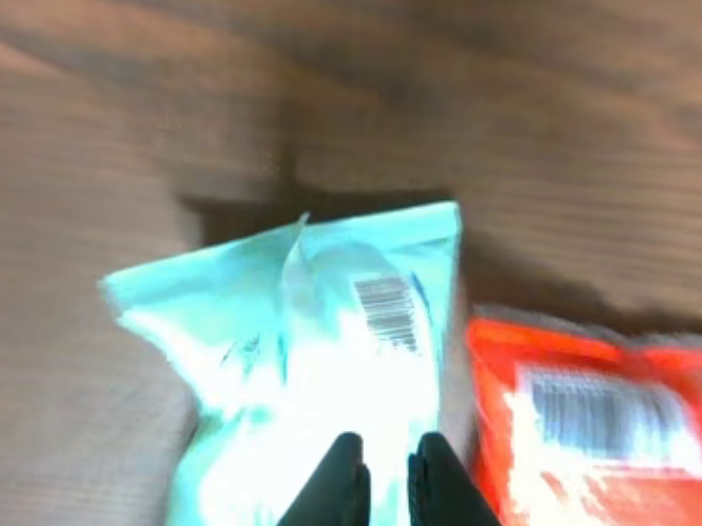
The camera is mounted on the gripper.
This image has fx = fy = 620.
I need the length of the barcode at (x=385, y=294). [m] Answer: Probably 0.015m.
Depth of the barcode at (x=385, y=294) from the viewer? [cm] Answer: Maybe 13.7cm.
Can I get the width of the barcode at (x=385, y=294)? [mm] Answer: Around 10mm, I'd say.
